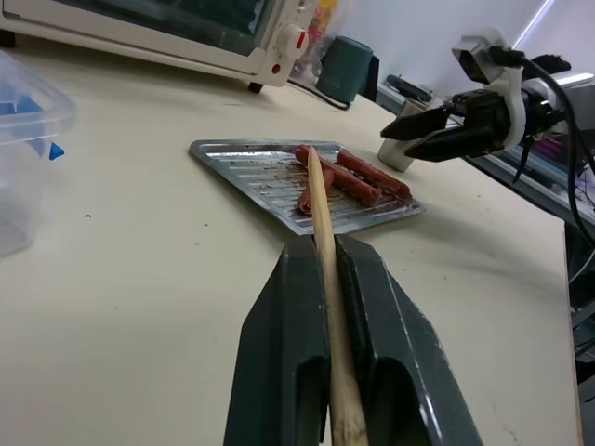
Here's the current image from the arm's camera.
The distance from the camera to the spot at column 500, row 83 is 34.8 centimeters.
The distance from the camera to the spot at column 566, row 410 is 23.2 centimeters.
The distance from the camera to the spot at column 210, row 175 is 27.0 centimeters.
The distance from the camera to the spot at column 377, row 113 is 76.0 centimeters.
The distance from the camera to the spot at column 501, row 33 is 33.1 centimeters.
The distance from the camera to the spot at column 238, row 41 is 40.9 centimeters.
